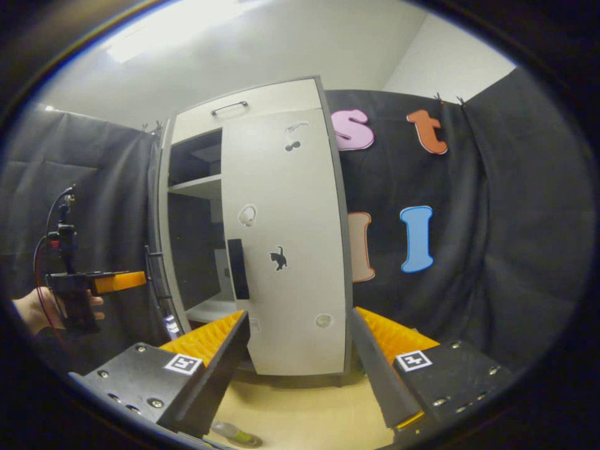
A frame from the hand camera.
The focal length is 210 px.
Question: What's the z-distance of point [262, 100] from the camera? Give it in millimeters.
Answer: Around 449 mm.

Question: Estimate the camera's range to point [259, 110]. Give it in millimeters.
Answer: Around 449 mm.

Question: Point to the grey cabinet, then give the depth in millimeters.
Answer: [246, 113], 455 mm

